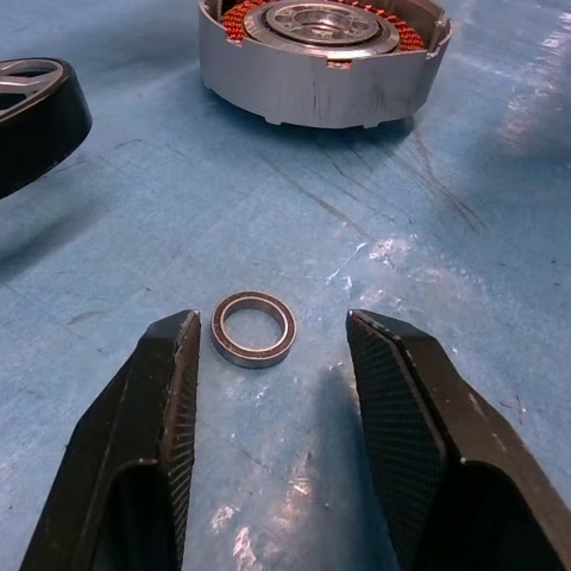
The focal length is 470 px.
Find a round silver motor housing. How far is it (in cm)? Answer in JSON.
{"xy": [311, 88], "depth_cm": 15.6}
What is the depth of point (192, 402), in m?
0.097
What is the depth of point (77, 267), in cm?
12.6
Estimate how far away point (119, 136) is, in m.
0.169
